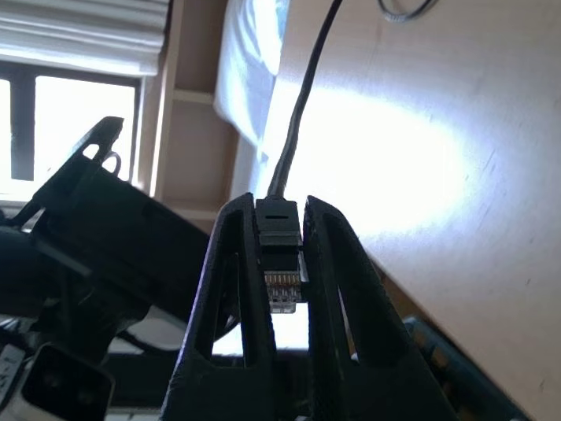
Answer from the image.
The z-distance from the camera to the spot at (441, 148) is 55 cm.
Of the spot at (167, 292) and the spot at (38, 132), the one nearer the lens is the spot at (167, 292).
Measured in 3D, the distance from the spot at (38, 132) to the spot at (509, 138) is 233 cm.
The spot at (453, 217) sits 53 cm from the camera.
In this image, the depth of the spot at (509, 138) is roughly 46 cm.
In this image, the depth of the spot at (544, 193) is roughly 42 cm.
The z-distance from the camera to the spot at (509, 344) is 44 cm.
